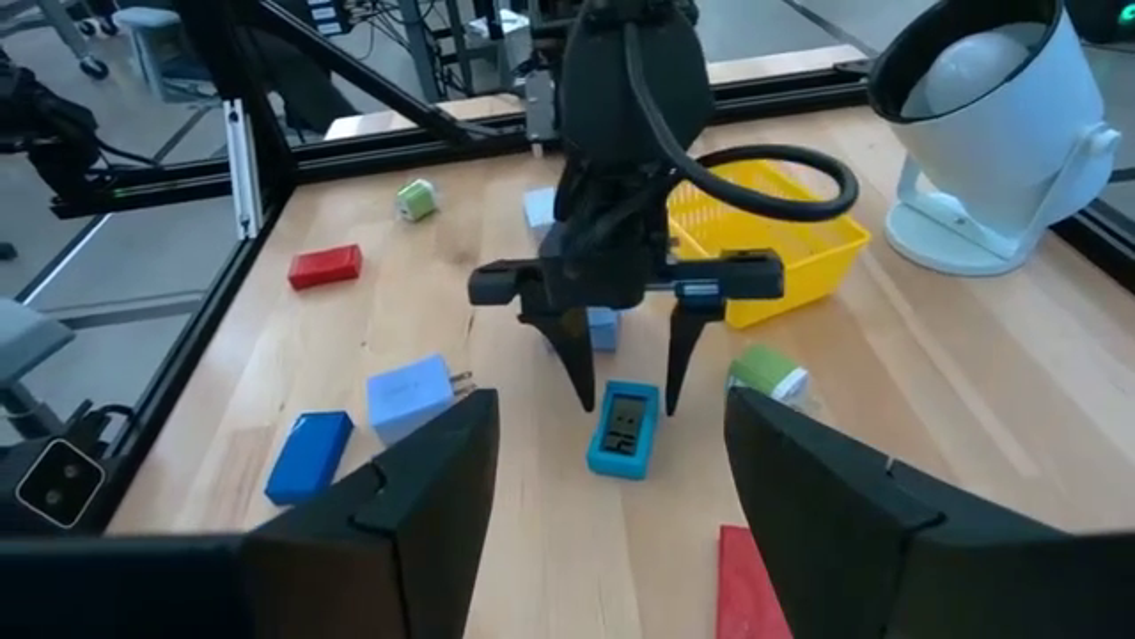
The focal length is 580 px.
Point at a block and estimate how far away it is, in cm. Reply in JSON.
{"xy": [623, 432], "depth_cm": 35.4}
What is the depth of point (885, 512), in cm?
6.2
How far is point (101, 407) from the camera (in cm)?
40.4
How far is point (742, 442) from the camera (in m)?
0.098
